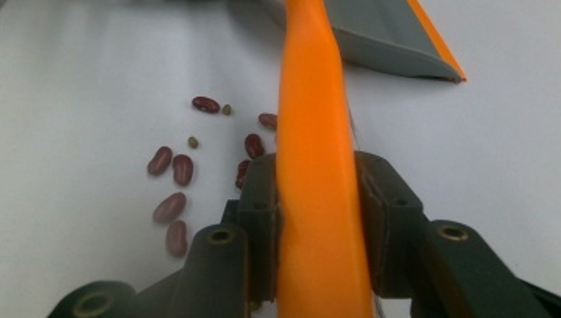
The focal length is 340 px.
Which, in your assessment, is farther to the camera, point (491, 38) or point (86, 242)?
point (491, 38)

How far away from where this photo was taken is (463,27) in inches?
10.57

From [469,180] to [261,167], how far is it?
0.132 metres

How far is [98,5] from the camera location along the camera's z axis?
23.3cm

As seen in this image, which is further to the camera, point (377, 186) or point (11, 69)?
point (11, 69)

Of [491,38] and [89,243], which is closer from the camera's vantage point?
[89,243]

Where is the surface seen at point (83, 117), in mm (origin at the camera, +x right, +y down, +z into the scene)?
(-101, -21, 174)

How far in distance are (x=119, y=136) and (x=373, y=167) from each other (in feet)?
0.431

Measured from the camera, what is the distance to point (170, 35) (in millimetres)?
221

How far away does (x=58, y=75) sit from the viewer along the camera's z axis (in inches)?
7.45

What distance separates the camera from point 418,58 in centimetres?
20.2

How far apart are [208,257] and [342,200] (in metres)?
0.034

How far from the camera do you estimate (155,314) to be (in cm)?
6.0

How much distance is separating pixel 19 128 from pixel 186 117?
0.079 m

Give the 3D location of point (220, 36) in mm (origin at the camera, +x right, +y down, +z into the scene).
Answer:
(-40, -81, 226)

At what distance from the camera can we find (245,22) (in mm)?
239

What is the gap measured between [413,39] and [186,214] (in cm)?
19.7

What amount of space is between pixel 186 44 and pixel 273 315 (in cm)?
17.1

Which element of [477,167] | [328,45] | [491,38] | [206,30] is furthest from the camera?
[491,38]

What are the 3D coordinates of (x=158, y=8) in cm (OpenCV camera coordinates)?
(-8.6, -10.5, 23.8)

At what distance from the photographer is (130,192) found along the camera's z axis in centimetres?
15.1

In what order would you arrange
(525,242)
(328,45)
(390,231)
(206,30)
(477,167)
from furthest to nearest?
(206,30)
(477,167)
(525,242)
(328,45)
(390,231)

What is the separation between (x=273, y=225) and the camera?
0.241ft
